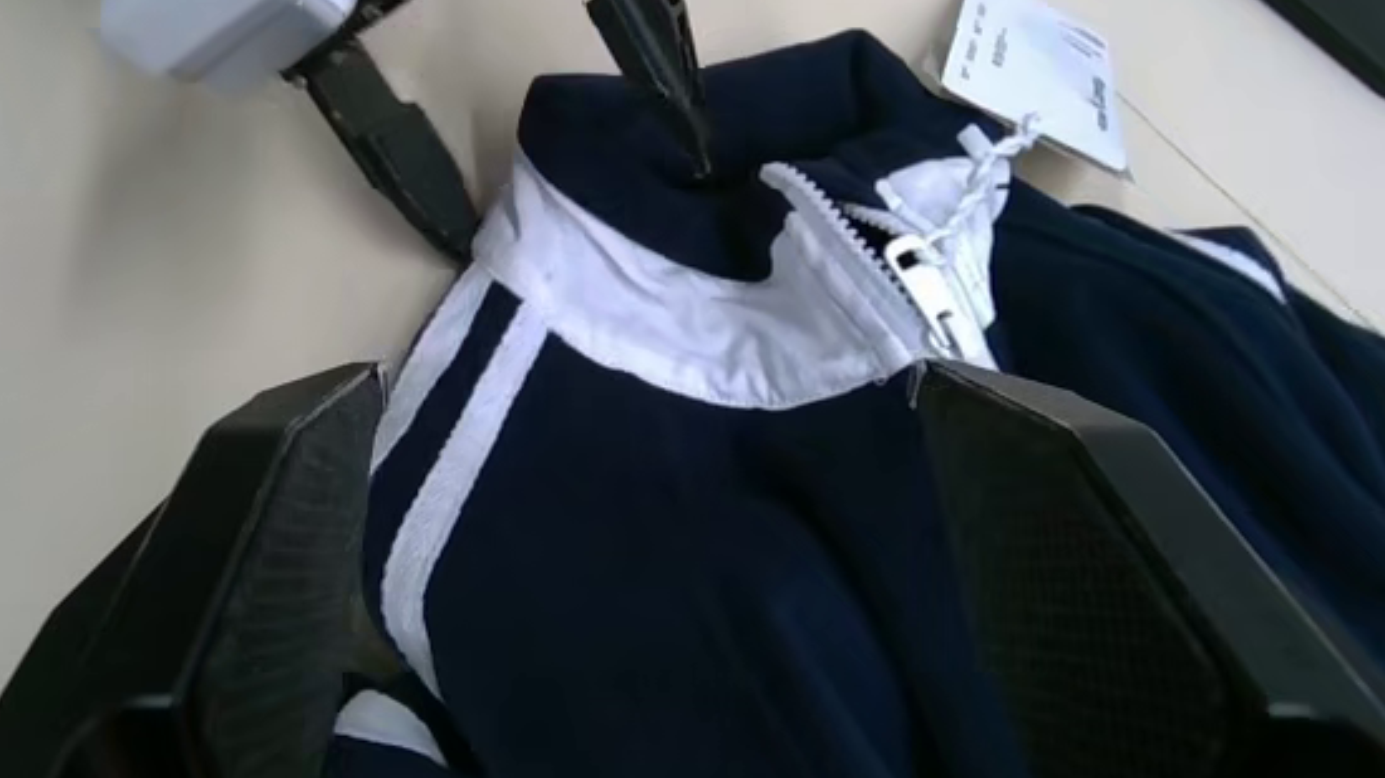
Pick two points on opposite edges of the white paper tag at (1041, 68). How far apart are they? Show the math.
Physical size: about 5.9 cm
Opposite edges: (954, 25), (1116, 106)
Size in pixels = sqrt((1116 - 954)^2 + (106 - 25)^2) = 181 px
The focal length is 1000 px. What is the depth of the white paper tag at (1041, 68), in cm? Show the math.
Distance = focal length * physical size / size in pixels = 1000 * 5.9 / 181 = 32.6 cm
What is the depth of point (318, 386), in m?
0.094
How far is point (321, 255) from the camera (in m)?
0.266
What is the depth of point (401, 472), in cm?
21.3
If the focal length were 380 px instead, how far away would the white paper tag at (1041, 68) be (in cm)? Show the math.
Distance = focal length * physical size / size in pixels = 380 * 5.9 / 181 = 12.4 cm
